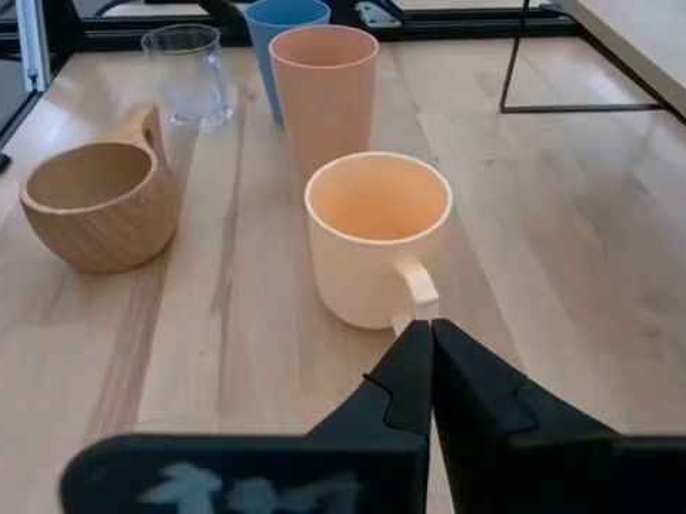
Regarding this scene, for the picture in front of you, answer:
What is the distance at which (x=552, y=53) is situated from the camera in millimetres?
628

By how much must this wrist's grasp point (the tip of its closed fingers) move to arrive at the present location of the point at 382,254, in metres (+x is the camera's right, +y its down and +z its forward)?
(0.001, -0.020, 0.136)

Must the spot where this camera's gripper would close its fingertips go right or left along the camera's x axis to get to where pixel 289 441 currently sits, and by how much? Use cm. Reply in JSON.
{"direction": "left", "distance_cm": 2.4}

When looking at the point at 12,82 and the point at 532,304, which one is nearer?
the point at 532,304

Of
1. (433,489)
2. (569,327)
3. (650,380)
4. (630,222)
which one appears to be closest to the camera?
(433,489)

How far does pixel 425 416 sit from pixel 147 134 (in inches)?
15.47

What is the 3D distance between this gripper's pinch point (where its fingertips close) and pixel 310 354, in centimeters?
19.9

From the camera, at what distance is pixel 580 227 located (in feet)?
1.229

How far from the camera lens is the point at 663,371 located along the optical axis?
0.276 meters

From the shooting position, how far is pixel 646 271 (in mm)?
337

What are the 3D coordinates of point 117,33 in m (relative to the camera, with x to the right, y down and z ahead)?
(-0.299, -0.299, 0.642)

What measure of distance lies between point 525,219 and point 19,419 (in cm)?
37.7

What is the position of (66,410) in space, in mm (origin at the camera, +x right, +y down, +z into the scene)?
(-159, 89, 279)

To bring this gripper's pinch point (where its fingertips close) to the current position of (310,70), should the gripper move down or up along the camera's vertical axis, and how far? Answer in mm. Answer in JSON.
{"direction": "up", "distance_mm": 140}

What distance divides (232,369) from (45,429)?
0.104 m

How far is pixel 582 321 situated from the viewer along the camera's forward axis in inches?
12.07

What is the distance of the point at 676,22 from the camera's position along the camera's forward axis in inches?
12.25

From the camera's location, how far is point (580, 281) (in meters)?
0.333

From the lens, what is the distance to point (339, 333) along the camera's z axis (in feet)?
1.014

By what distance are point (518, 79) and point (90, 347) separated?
0.546 metres

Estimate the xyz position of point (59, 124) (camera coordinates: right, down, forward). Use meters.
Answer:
(-0.295, -0.138, 0.508)

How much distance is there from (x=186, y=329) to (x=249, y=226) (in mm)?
106

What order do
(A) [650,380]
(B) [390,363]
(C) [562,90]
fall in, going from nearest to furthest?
(B) [390,363] → (A) [650,380] → (C) [562,90]

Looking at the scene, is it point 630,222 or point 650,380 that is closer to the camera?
point 650,380

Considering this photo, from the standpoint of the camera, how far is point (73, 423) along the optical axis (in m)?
0.273

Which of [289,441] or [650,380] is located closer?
[289,441]

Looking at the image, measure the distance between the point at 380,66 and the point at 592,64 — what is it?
291 millimetres
